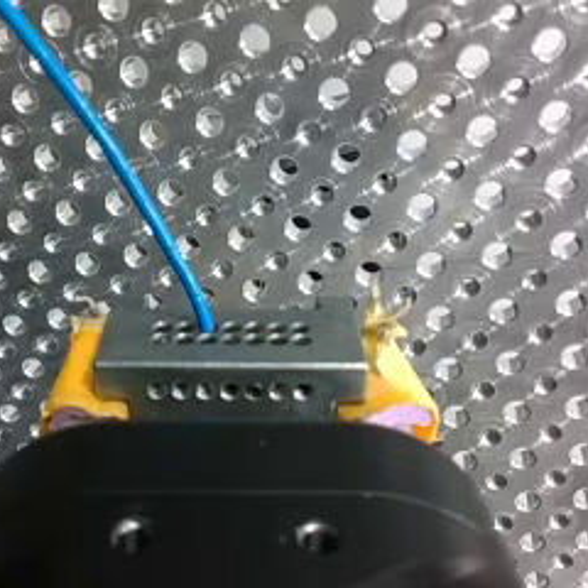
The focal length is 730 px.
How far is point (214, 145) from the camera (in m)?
0.241
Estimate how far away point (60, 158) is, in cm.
25.6
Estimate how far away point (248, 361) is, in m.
0.116
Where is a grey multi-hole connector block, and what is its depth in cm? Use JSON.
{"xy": [275, 368], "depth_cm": 11.5}
